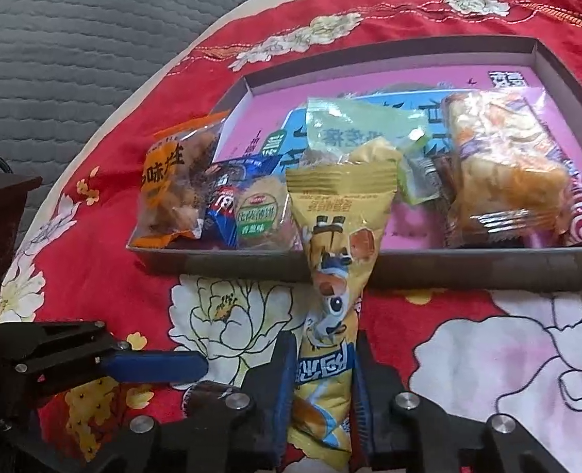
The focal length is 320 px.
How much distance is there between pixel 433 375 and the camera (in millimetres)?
109

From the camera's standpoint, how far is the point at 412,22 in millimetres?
299

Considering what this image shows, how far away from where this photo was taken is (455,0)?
30.3cm

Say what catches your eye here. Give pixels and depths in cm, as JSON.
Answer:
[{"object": "orange peanut bag", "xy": [173, 191], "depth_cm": 16.8}, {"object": "round cake packet", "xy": [259, 219], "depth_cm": 16.2}, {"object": "big pastry pack", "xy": [503, 165], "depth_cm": 9.5}, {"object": "green packet", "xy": [359, 129], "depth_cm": 18.0}, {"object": "yellow snack packet", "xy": [335, 258], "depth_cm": 9.1}]

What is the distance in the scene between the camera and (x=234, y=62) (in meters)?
0.43

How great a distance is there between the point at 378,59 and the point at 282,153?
13.5 centimetres

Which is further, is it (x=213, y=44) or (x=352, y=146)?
(x=213, y=44)

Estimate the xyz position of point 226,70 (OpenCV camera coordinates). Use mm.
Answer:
(-102, -248, 422)

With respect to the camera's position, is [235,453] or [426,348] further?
[426,348]

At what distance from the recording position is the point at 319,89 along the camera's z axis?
0.28 meters

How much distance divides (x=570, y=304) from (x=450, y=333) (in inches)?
2.35

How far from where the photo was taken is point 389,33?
298 mm

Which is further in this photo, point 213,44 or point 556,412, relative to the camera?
point 213,44

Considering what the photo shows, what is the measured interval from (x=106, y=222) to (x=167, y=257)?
0.16 m

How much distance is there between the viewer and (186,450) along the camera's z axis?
6.0 centimetres

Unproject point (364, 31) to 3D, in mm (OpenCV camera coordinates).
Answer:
(82, -254, 323)

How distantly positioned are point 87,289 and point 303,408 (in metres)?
0.22

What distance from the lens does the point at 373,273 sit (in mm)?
132
